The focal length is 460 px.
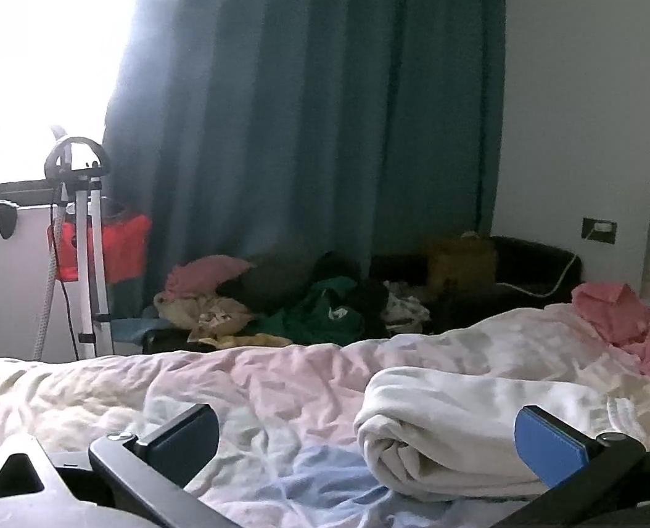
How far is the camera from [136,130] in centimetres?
167.4

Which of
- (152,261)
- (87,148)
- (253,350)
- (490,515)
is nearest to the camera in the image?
(490,515)

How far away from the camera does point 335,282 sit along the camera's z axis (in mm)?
1605

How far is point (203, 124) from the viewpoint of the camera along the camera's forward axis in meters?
1.765

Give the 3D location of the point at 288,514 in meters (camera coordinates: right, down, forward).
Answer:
(-0.043, 0.260, 0.430)

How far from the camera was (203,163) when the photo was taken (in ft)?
5.875

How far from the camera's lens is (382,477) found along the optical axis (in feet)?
1.596

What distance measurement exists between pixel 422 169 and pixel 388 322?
2.878 feet

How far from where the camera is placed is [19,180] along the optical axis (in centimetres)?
161.5

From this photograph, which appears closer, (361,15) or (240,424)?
(240,424)

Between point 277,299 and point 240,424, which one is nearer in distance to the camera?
point 240,424

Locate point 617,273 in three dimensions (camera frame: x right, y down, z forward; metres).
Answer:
(1.145, 0.022, 1.556)

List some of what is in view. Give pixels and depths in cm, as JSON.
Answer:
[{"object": "bed", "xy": [56, 393], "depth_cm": 63.1}]

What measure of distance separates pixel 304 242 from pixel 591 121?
1.352 metres

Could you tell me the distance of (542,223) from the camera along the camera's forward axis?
194.1 cm

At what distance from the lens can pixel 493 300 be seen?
5.089 ft

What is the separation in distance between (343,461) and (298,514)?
0.112m

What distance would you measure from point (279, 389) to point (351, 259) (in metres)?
1.331
